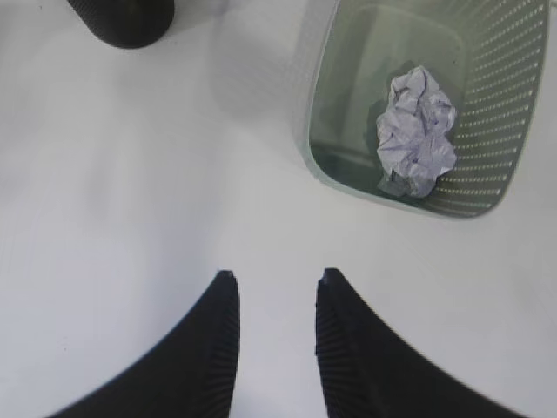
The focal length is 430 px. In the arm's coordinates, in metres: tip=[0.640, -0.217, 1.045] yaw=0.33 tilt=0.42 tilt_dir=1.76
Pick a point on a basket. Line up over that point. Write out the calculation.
Basket: at (331, 165)
Going straight down, the gripper lands at: (252, 218)
Offset right in the picture ≈ 0.070 m
Offset up in the picture ≈ 0.046 m
Picture right, in the arm's axes = (cos(yaw), sin(yaw)) = (cos(0.33), sin(0.33)) = (0.946, 0.324)
Picture up, in the arm's axes = (-sin(yaw), cos(yaw)) = (-0.324, 0.946)
Move = offset right · picture right + offset up · picture up = 0.070 · (0.946, 0.324) + 0.046 · (-0.324, 0.946) = (0.051, 0.066) m
Goal = tip + move = (0.640, -0.217) + (0.051, 0.066) = (0.691, -0.151) m
Length of the move = √(0.051² + 0.066²) = 0.083 m
Lined up already (within 0.02 m)? 0.083 ≥ 0.02, so no
